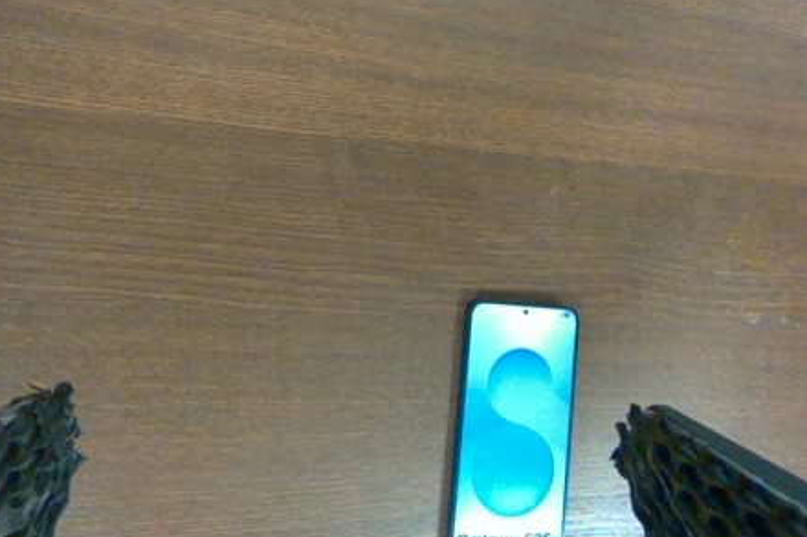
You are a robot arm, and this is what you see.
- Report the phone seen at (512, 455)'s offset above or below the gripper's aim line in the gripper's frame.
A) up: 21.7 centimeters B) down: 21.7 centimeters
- B
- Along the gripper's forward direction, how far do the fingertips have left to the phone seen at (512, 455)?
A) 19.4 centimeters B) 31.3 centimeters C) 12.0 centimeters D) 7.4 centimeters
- A
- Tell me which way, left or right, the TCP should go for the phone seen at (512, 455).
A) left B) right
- B
